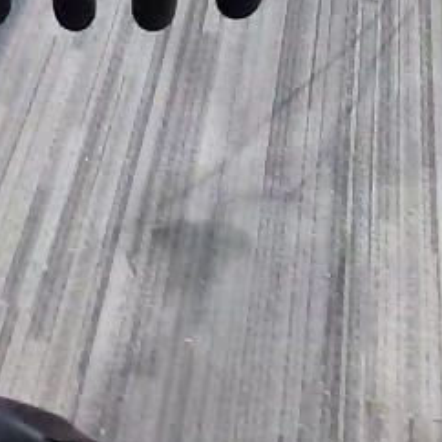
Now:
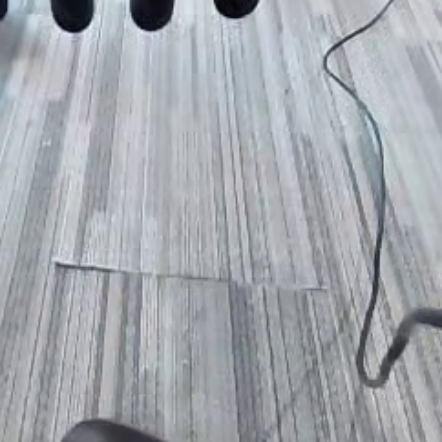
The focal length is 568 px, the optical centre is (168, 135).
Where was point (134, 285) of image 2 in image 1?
out of view
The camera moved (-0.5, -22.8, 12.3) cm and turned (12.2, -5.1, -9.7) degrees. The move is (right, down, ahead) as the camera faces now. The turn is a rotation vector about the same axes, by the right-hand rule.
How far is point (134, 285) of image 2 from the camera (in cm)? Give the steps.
In image 1: out of view, so can't triangulate
Depth by eye: about 65.0 cm
